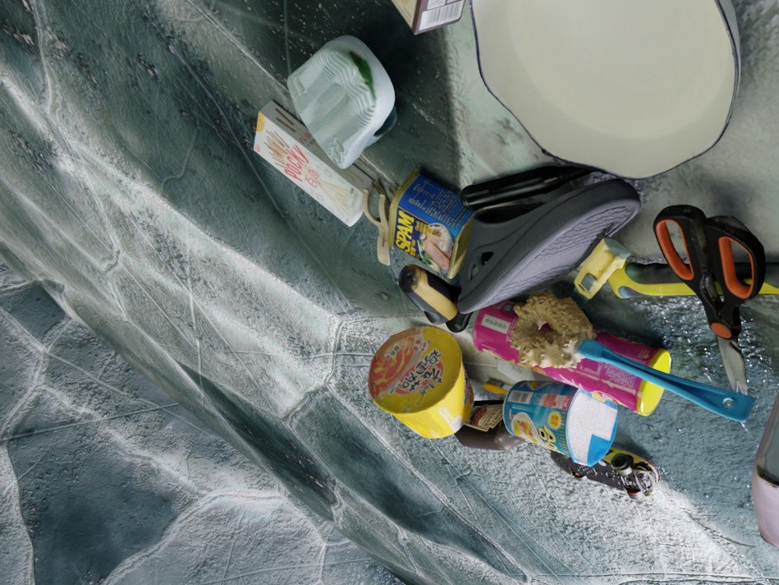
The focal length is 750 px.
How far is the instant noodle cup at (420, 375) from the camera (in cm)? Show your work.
Edges: (424, 326), (425, 437)
True size across the line of sight: about 15.7 cm
Apparent size = sqrt((425 - 424)^2 + (437 - 326)^2) = 111 px
Depth = focal length * true size / apparent size = 750 * 15.7 / 111 = 106.1 cm
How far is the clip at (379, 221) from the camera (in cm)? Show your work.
Edges: (378, 183), (380, 263)
True size across the line of sight: about 9.3 cm
Apparent size = sqrt((380 - 378)^2 + (263 - 183)^2) = 80 px
Depth = focal length * true size / apparent size = 750 * 9.3 / 80 = 87.2 cm
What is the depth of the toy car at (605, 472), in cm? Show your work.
Edges: (552, 451), (655, 488)
True size across the line of sight: about 14.6 cm
Apparent size = sqrt((655 - 552)^2 + (488 - 451)^2) = 109 px
Depth = focal length * true size / apparent size = 750 * 14.6 / 109 = 100.5 cm
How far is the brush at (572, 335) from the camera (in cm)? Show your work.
Edges: (510, 336), (754, 403)
True size across the line of sight: about 24.9 cm
Apparent size = sqrt((754 - 510)^2 + (403 - 336)^2) = 253 px
Depth = focal length * true size / apparent size = 750 * 24.9 / 253 = 73.8 cm
